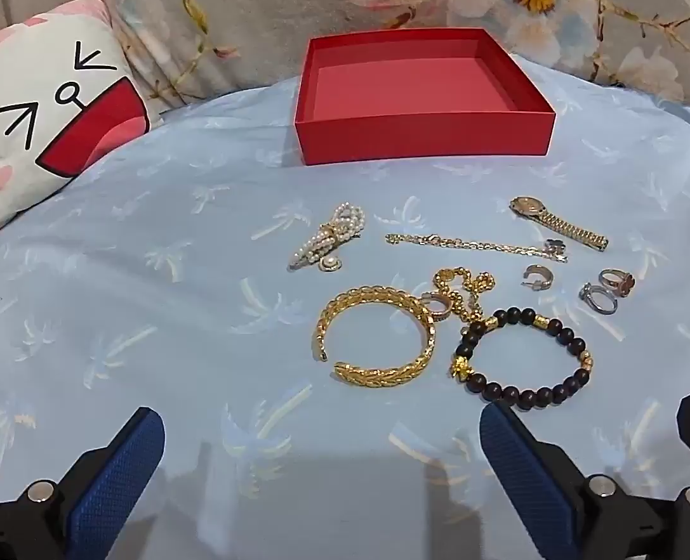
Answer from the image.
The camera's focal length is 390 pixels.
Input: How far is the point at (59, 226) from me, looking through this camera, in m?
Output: 0.329 m
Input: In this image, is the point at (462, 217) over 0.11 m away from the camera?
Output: Yes
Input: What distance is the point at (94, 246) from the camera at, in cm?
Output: 28.4 cm
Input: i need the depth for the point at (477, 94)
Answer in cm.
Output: 41.0 cm
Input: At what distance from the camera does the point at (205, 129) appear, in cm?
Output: 43.5 cm
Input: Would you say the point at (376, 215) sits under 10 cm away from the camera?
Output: No
